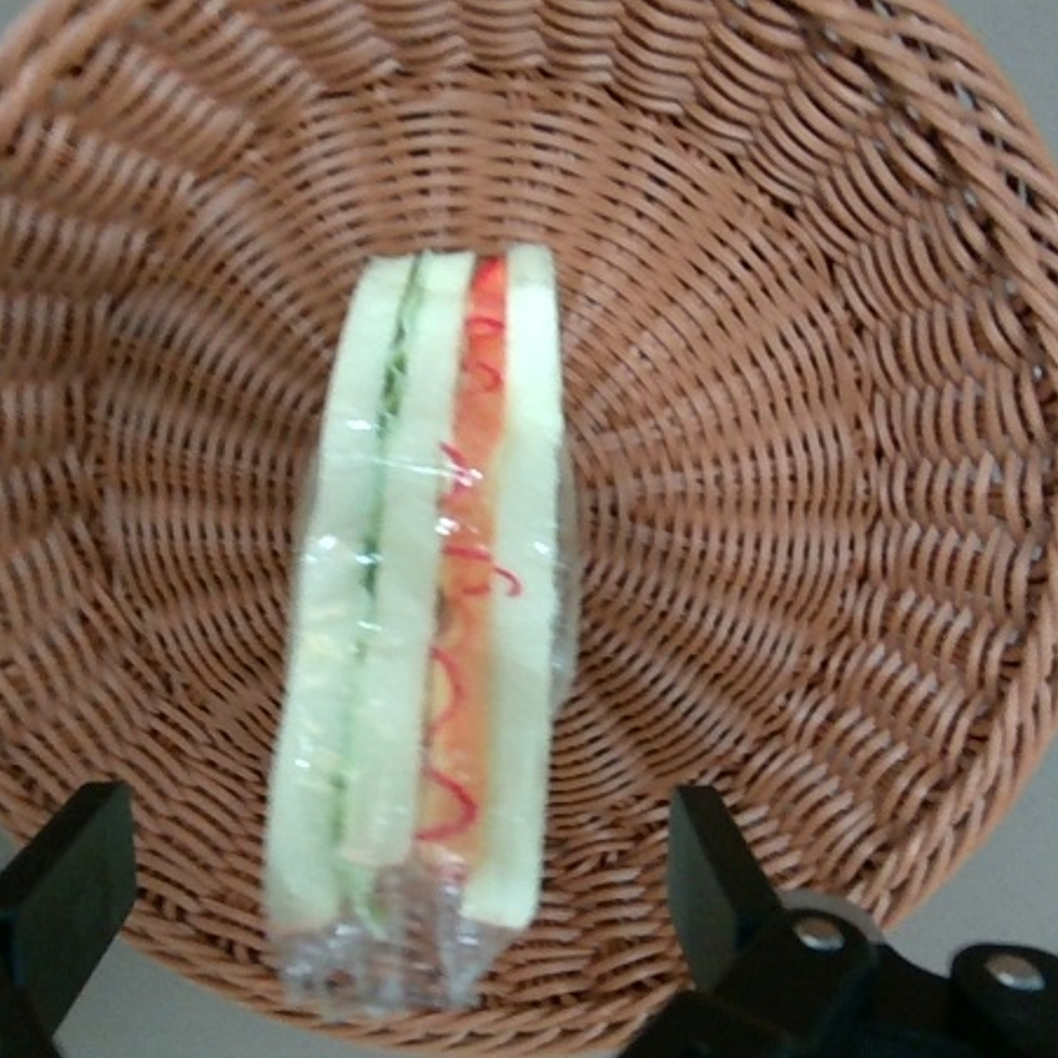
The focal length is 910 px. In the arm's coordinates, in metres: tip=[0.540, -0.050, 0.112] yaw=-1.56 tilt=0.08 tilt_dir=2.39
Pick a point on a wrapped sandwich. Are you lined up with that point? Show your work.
Wrapped sandwich: pixel (423, 636)
Spot straight below the gripper: (408, 798)
Offset right in the image: about 0.002 m
Offset up in the image: about 0.027 m
Image right, in the arm's axes = (cos(yaw), sin(yaw)) = (cos(-1.56), sin(-1.56)) = (0.011, -1.000)
Image up, in the arm's axes = (-sin(yaw), cos(yaw)) = (1.000, 0.011)
Move = offset right * image right + offset up * image up = 0.002 * (0.011, -1.000) + 0.027 * (1.000, 0.011) = (0.027, -0.002) m
Goal = tip + move = (0.540, -0.050) + (0.027, -0.002) = (0.567, -0.052) m
Distance to move = sqrt(0.027^2 + (-0.002)^2) = 0.027 m
Lined up (within 0.02 m)? 0.027 >= 0.02, so no
